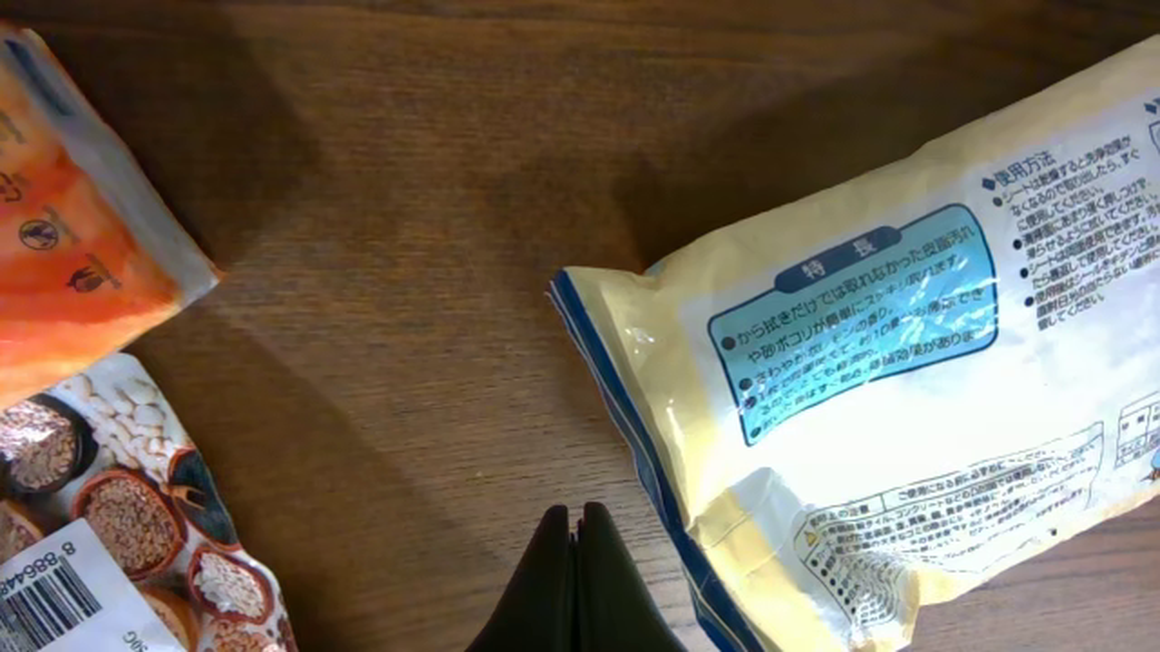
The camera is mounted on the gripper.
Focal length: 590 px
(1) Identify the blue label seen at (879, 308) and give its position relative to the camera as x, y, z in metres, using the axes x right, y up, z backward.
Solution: [0.059, 0.004, -0.116]
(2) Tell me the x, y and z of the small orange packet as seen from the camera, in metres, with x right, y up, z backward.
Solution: [-0.072, 0.009, -0.088]
